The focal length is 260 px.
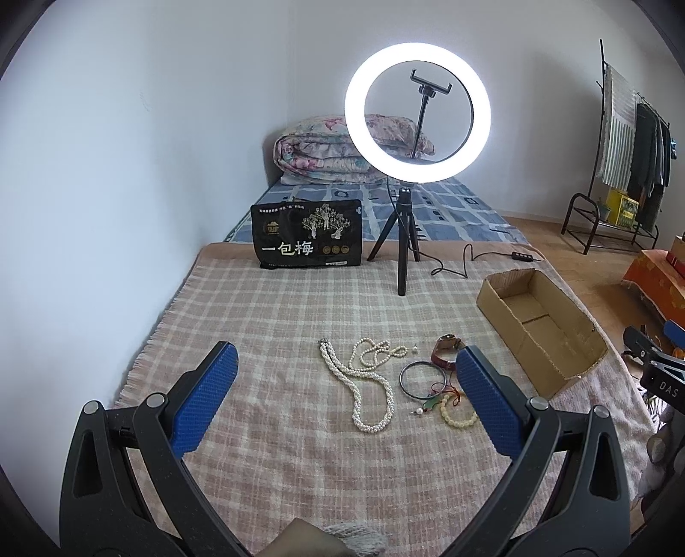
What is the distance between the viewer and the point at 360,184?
118.2 centimetres

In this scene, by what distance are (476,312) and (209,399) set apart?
0.481m

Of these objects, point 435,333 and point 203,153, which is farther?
point 203,153

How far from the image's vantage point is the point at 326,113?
1.375 metres

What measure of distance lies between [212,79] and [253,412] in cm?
80.3

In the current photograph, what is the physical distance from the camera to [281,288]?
0.519 meters

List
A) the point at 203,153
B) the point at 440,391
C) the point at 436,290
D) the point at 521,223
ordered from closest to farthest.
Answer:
1. the point at 440,391
2. the point at 436,290
3. the point at 203,153
4. the point at 521,223

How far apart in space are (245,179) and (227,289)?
1.819 feet

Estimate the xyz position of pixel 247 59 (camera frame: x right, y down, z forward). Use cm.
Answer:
(-36.7, -79.9, 71.1)

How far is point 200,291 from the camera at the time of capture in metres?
0.503

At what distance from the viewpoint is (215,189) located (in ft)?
2.209

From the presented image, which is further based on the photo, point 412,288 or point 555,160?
point 555,160

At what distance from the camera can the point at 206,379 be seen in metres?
0.078

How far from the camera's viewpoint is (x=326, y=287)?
52.4 centimetres

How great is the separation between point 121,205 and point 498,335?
694mm

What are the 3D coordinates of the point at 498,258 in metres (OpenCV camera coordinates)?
(0.409, -0.033, 0.613)

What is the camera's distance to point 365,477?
9.08 inches
